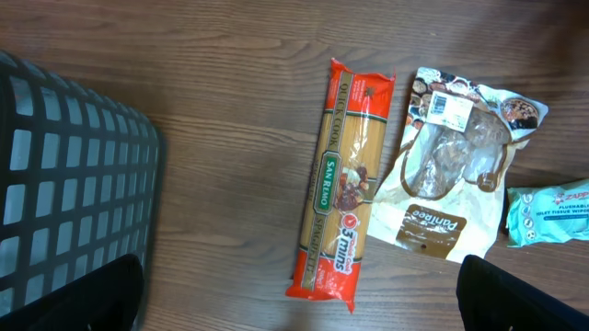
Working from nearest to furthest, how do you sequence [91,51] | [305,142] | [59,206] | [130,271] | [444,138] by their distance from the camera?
[130,271] → [59,206] → [444,138] → [305,142] → [91,51]

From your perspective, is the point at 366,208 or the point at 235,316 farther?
the point at 235,316

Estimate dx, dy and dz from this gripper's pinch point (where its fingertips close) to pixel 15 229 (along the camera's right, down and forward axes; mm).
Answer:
(-185, 8, 100)

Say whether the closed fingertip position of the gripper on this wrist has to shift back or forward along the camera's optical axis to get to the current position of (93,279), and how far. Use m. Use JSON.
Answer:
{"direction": "back", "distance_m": 0.023}

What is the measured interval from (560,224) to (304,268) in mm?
314

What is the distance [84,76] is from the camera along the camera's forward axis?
1.451ft

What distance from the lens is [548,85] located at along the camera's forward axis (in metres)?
0.379

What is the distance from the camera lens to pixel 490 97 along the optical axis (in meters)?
0.357

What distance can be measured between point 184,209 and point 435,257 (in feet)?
1.162

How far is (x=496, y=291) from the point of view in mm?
76

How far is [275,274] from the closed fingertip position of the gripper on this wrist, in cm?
34.5

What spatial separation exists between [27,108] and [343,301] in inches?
14.39

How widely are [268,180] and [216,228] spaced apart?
0.334 ft

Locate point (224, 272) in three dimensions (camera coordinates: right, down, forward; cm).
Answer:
(-10.3, 15.2, 42.6)

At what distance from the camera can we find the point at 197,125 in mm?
425

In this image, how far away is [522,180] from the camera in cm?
38.4

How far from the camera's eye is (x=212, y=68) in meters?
0.422

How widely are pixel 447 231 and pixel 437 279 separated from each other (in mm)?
74

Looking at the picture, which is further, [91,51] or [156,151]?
[91,51]

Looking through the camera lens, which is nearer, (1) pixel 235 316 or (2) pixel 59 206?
(2) pixel 59 206

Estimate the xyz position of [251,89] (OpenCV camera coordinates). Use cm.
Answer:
(-6.2, -10.7, 41.7)

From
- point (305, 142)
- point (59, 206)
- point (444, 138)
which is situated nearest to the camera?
point (59, 206)

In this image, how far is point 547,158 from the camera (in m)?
0.380

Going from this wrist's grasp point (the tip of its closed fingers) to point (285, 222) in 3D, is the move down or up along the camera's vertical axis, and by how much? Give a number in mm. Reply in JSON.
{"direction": "down", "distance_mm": 45}

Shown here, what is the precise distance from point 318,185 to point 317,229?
5.6cm

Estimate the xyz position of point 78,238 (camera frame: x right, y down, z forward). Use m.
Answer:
(-0.188, 0.063, 0.256)

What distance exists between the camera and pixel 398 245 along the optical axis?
1.284 feet
